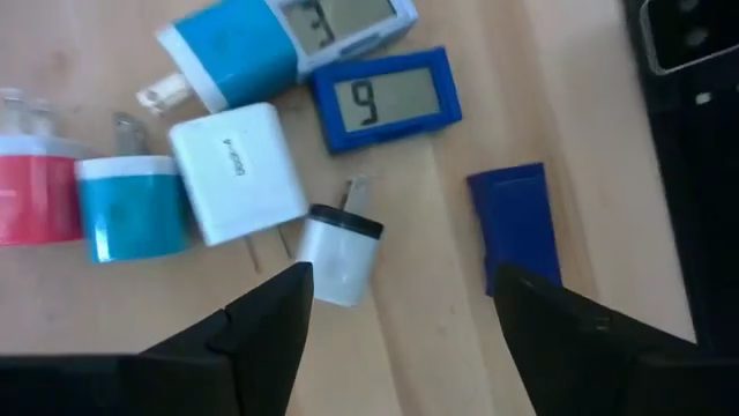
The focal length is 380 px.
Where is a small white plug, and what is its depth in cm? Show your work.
Position in the image: (340, 250)
Endpoints: (304, 229), (376, 248)
Size in pixels = sqrt((376 - 304)^2 + (248 - 229)^2) = 74 px
True size ≈ 2.8 cm
Depth = focal length * true size / size in pixels = 380 * 2.8 / 74 = 14.4 cm
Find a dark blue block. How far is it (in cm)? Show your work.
Position in the image: (520, 220)
Endpoints: (482, 234), (550, 223)
Size in pixels = sqrt((550 - 482)^2 + (234 - 223)^2) = 69 px
True size ≈ 3.3 cm
Depth = focal length * true size / size in pixels = 380 * 3.3 / 69 = 18.2 cm
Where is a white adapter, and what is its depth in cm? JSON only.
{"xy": [236, 173], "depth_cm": 13.0}
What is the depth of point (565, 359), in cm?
7.5
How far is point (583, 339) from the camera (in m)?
0.07
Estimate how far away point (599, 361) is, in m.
0.07
